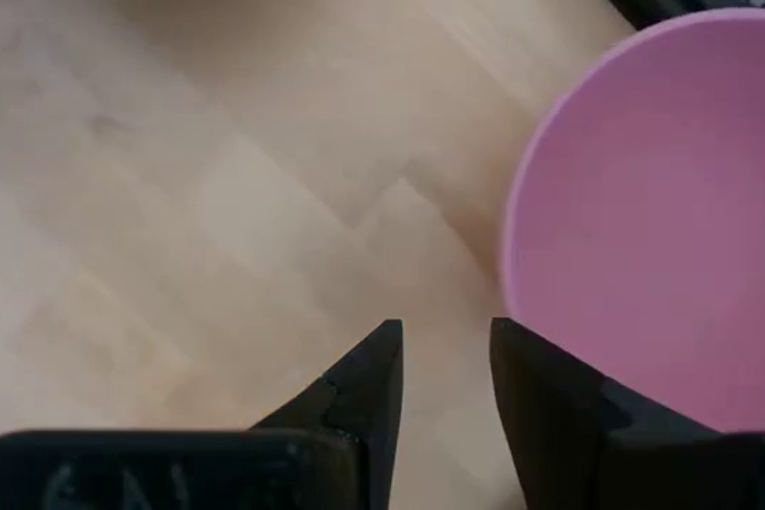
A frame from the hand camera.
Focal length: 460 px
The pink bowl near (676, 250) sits 6.1 inches from the gripper's fingertips.
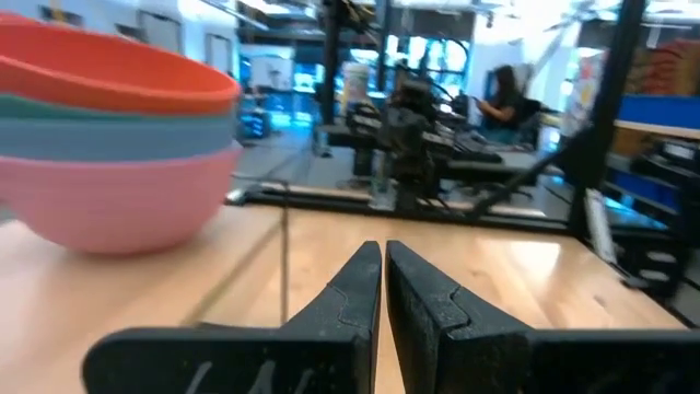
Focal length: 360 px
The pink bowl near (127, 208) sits 6.3 inches from the gripper's fingertips.
